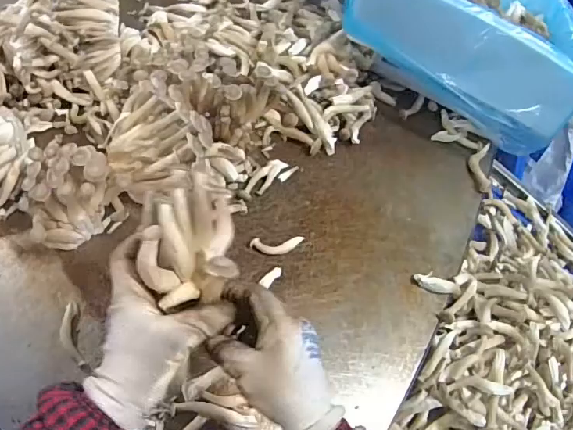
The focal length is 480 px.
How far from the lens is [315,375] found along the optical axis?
35.8 cm

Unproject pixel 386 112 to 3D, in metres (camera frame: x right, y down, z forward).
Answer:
(0.188, -0.183, 0.848)

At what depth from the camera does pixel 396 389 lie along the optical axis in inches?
23.44

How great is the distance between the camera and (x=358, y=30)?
738 mm

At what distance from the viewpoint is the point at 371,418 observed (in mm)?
562

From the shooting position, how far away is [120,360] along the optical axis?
1.082ft

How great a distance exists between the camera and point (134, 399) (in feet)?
1.063

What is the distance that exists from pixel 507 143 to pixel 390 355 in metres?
0.446

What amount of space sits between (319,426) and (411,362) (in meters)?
0.326

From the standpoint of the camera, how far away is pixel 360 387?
0.581 m

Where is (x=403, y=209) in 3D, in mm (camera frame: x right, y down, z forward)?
(183, -11, 736)

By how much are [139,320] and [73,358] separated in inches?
10.23

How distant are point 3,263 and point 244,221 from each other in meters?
0.338

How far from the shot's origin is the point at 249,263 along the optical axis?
631 mm

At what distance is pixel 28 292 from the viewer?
551 mm

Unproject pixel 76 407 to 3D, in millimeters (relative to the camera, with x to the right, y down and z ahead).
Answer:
(-146, 139, 302)
